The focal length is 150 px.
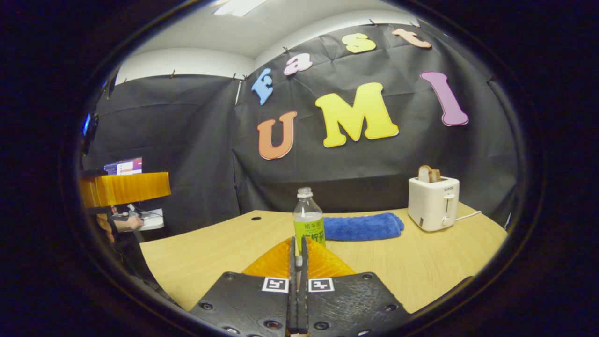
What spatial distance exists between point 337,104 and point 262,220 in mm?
750

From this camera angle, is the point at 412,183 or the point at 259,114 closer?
the point at 412,183

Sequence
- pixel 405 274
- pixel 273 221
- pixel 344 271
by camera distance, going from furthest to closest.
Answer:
pixel 273 221
pixel 405 274
pixel 344 271

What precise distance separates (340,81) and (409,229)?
776 millimetres

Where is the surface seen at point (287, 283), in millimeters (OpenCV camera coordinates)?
(-5, 63, 68)

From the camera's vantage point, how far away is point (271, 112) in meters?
0.875

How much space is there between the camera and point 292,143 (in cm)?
81.1

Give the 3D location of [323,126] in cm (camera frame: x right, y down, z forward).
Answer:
(12.8, -30.7, 69.8)

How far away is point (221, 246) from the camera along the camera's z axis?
460 millimetres

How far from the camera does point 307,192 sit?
11.39 inches

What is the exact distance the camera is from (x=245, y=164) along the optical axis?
1.009 m

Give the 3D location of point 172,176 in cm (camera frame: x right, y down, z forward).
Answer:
(-89.6, -4.7, 85.0)

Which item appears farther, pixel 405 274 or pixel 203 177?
pixel 203 177

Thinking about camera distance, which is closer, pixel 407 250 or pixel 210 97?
pixel 407 250

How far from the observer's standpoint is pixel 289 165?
0.832 m

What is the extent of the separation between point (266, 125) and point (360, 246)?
893 mm

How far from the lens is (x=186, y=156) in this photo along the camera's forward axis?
86.4cm

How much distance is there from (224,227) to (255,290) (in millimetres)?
737

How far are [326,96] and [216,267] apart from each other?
89.9 cm

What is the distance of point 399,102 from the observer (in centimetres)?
44.8

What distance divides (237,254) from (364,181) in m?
0.578

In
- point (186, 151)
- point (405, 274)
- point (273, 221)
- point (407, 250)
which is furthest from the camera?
point (186, 151)

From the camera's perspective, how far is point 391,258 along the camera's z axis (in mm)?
269
